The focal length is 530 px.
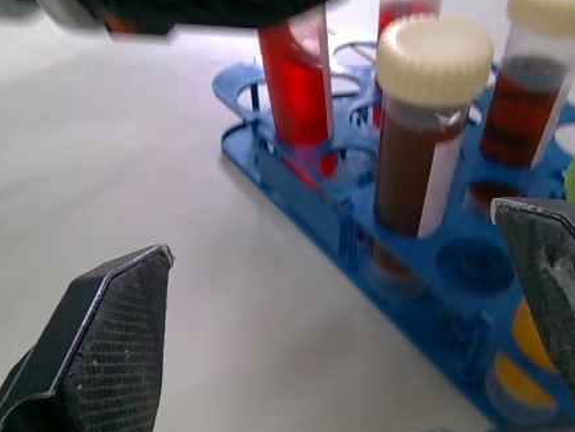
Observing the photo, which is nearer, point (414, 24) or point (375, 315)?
point (414, 24)

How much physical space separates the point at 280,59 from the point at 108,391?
0.547ft

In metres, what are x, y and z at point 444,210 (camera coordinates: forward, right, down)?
(0.200, 0.060, -0.002)

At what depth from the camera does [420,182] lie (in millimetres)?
179

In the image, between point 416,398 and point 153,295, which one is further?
point 416,398

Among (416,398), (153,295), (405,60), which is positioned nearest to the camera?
(153,295)

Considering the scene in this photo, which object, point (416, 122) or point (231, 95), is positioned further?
point (231, 95)

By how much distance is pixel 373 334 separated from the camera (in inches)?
8.89

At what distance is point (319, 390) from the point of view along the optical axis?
8.12 inches

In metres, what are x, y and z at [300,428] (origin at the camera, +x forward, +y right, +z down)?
(0.195, 0.005, 0.080)

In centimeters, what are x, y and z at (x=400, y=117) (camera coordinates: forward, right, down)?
(16.4, 3.5, -3.1)

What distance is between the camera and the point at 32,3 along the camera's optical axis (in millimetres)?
192

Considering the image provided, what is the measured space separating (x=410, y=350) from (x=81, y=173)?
0.634 feet

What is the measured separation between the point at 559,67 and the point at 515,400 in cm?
12.1

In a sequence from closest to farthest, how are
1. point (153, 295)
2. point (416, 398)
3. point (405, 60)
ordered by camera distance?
point (153, 295) < point (405, 60) < point (416, 398)

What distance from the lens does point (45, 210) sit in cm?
26.7

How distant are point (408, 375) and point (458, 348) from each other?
0.92 inches

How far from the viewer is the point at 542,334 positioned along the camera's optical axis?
87mm

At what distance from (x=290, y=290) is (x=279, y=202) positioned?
0.176 ft

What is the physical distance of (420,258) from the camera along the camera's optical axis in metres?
0.19

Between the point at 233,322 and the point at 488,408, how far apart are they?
10.8 centimetres

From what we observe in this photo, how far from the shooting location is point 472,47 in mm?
153

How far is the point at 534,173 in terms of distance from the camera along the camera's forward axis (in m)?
0.22
